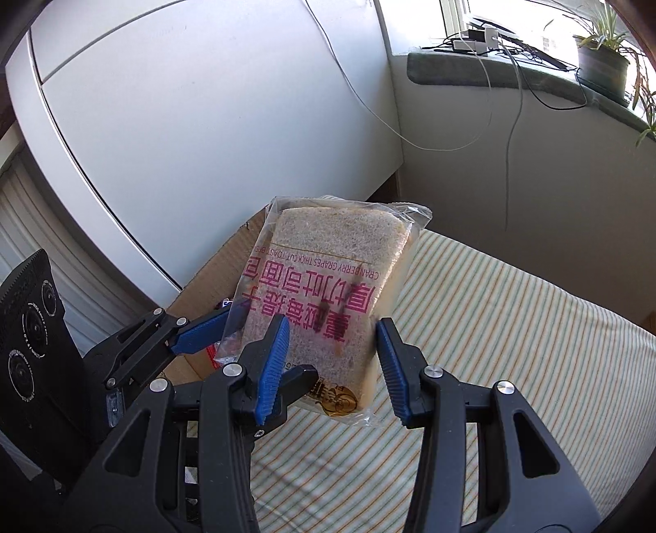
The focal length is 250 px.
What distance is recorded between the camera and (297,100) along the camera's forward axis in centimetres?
34.1

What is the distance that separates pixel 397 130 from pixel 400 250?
577mm

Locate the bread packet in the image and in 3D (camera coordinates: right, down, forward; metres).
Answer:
[328, 279], at (0.000, 0.009, 0.116)

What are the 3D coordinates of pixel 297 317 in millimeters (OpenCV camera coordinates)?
(-15, 28, 116)

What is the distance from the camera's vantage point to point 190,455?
0.06 m

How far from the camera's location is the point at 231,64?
0.24 metres

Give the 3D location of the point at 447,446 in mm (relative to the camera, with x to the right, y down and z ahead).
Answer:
(28, 44, 42)

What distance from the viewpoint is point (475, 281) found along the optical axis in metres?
0.24

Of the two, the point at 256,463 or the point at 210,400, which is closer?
the point at 210,400

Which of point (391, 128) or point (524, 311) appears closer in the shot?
point (524, 311)

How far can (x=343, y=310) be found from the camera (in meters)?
0.11

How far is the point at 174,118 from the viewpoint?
0.22m

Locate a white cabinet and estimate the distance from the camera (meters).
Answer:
[205, 123], 0.257 meters

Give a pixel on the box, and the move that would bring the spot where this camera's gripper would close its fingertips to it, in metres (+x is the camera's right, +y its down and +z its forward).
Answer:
[213, 279], offset (-0.142, -0.012, 0.158)

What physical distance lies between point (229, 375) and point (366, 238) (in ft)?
0.27

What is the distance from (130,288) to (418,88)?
717mm

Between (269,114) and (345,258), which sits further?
(269,114)

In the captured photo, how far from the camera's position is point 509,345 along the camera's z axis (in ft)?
0.61

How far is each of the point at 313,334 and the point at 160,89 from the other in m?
0.30

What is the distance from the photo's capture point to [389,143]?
0.57 meters
